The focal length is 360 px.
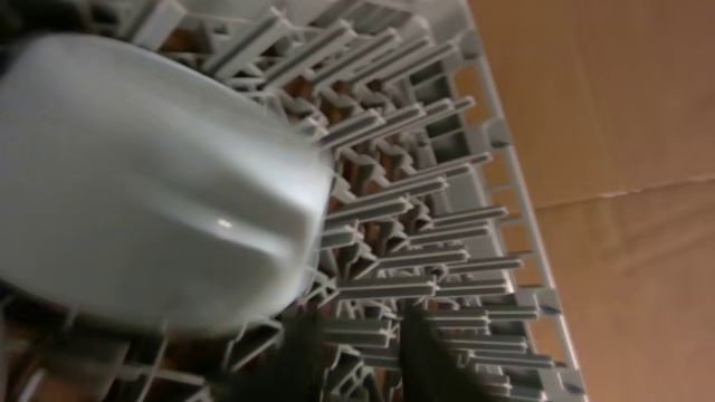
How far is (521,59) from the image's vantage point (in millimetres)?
459

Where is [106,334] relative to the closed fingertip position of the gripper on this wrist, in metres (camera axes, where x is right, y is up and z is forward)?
(-0.107, -0.023, 0.060)

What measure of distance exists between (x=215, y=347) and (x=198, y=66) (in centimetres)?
15.9

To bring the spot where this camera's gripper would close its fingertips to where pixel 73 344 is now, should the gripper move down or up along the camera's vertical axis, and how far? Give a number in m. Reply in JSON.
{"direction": "down", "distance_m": 0.024}

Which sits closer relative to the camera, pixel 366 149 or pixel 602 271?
pixel 366 149

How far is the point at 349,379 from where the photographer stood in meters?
0.256

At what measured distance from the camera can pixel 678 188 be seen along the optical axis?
0.408m

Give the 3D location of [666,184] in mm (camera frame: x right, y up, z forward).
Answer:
(359, 17, 412)

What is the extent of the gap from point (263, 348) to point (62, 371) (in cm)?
9.3

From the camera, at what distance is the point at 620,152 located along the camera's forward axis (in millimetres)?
428

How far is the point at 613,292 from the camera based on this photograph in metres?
0.475

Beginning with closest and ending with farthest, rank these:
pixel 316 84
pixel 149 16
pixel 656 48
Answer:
pixel 149 16 → pixel 316 84 → pixel 656 48

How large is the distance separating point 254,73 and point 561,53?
0.380 meters

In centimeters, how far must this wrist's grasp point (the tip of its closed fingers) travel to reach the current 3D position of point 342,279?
17.3

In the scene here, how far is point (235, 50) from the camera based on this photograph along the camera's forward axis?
199mm

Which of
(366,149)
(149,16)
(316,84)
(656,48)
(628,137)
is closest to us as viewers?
(149,16)

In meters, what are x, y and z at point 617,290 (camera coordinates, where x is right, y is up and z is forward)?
(0.347, -0.121, 0.473)

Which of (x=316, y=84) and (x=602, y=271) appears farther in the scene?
(x=602, y=271)

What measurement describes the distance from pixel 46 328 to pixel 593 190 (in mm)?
532

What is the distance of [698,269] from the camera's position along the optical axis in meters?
0.418

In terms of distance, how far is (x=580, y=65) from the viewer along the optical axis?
1.392 feet

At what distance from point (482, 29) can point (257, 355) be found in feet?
1.537

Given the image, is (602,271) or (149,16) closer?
(149,16)

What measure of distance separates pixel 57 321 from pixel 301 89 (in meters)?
0.203

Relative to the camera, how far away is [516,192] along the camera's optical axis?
1.225ft

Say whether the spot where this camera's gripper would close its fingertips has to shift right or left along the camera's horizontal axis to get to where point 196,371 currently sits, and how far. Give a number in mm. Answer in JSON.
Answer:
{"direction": "left", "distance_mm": 80}

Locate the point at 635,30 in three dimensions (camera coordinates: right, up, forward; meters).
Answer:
(0.304, 0.182, 0.388)
